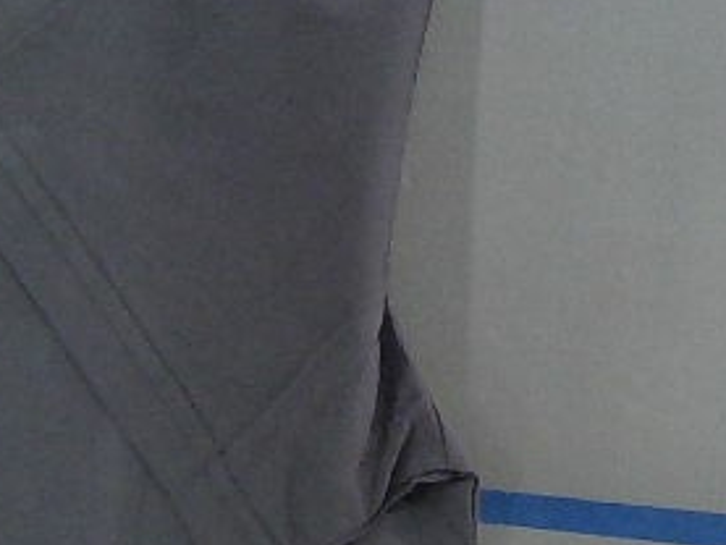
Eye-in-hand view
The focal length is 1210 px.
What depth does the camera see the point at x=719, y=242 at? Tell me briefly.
Somewhere near 0.325 metres.

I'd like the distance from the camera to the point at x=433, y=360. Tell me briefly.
0.342 metres, roughly.

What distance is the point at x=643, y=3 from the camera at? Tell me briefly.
The point at x=643, y=3 sits about 0.335 metres away.

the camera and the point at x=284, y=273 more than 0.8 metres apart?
nope

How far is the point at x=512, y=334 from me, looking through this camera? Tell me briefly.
Its depth is about 0.337 metres.

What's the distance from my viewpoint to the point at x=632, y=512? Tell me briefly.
Roughly 0.325 metres.

